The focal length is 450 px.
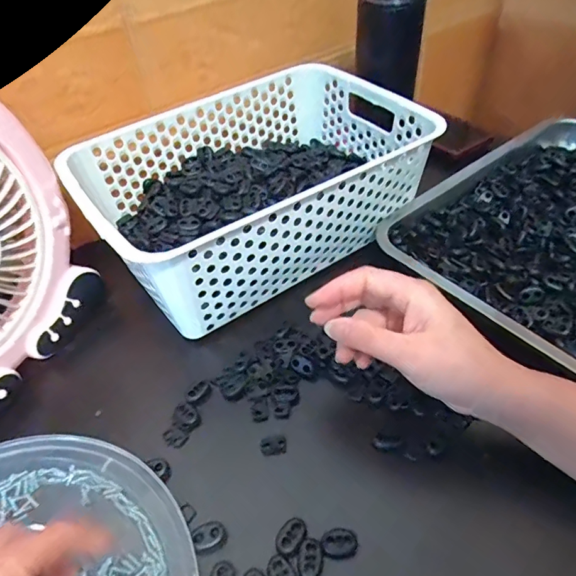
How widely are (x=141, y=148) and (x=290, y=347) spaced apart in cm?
27.3

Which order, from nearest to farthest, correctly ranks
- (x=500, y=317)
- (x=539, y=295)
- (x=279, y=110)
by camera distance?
(x=500, y=317) < (x=539, y=295) < (x=279, y=110)

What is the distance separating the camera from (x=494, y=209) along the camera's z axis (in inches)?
18.87

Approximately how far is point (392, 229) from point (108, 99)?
334mm

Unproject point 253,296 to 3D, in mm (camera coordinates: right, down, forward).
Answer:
(-31, 7, 397)

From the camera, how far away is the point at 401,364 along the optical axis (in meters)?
0.27

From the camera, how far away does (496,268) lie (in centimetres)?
42.1

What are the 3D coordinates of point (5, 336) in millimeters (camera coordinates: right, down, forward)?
(-227, 39, 363)

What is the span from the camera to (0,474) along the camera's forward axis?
1.042 ft

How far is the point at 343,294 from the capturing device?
0.30m

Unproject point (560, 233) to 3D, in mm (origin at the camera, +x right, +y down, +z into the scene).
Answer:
(266, -53, 439)

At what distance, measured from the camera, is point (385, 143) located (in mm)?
498

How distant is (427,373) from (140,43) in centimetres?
43.8

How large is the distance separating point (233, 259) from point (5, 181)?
18.9 cm

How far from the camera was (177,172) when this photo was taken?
498mm

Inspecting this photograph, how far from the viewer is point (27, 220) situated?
37.3cm

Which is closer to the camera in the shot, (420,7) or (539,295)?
(539,295)

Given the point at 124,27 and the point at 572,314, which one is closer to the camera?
the point at 572,314

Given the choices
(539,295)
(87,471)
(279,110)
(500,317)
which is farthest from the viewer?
(279,110)

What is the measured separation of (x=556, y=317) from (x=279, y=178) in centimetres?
28.5

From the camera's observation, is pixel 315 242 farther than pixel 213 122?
No

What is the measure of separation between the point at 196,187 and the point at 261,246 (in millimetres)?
135

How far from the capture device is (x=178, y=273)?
0.33 metres
